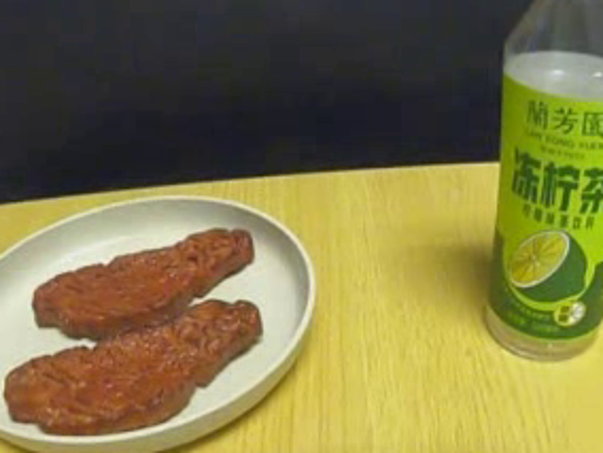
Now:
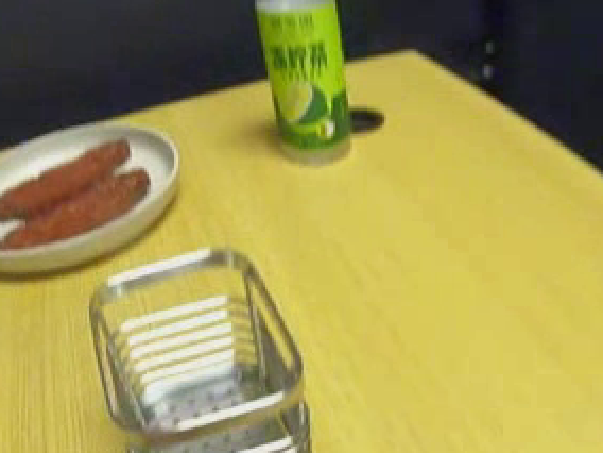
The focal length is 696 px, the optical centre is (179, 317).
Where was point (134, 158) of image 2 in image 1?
[253, 274]
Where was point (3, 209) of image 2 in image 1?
[44, 308]
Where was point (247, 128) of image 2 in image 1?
[442, 251]
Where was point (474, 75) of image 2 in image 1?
out of view
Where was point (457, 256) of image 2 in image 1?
out of view
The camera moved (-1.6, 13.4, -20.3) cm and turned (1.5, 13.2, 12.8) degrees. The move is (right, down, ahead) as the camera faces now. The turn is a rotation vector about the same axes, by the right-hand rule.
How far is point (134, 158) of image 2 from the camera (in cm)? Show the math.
Match in image 1: (253, 274)
Lens distortion: too large to triangulate
Depth by eye ≈ 57.8 cm
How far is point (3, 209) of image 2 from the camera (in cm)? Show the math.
Match in image 1: (44, 308)
Lens distortion: too large to triangulate
Depth by eye ≈ 55.4 cm
